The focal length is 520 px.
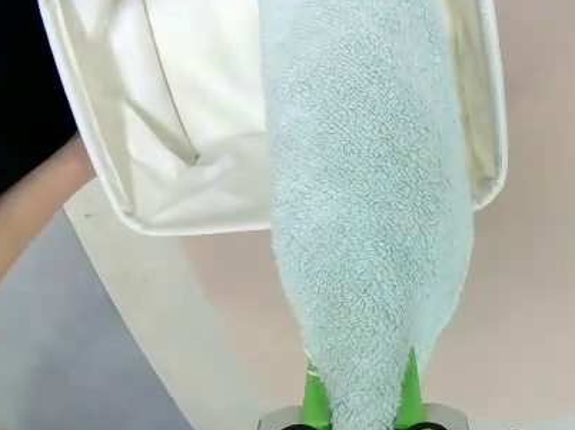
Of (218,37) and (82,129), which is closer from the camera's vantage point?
(82,129)

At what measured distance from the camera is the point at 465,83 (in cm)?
30.0

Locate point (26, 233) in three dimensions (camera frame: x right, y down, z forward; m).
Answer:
(-0.241, 0.014, 0.436)

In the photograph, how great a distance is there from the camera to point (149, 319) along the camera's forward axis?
6.377 feet

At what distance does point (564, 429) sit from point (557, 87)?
1934 millimetres

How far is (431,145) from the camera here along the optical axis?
0.162 m

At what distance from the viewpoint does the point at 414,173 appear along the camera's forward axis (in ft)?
0.514

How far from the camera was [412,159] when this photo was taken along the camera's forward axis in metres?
0.158

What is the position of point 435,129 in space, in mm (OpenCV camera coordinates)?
(48, -29, 165)

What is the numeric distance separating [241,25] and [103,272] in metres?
1.650

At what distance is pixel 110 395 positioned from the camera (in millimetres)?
2328

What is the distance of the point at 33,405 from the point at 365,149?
3.104 meters

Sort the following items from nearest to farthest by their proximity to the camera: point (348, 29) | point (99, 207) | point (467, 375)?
point (348, 29), point (467, 375), point (99, 207)

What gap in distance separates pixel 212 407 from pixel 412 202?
221.7cm

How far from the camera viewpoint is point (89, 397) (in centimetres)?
240.3

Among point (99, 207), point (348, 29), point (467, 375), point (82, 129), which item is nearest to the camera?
point (348, 29)

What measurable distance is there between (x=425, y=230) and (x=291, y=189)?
4.3cm

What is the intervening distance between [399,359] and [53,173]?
418 mm

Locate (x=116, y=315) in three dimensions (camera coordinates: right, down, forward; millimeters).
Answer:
(-693, 392, 1986)

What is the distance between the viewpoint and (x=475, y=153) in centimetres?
30.2

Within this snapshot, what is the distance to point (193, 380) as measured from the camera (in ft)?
6.863

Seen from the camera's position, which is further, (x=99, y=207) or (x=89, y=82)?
(x=99, y=207)

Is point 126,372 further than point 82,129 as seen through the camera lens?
Yes
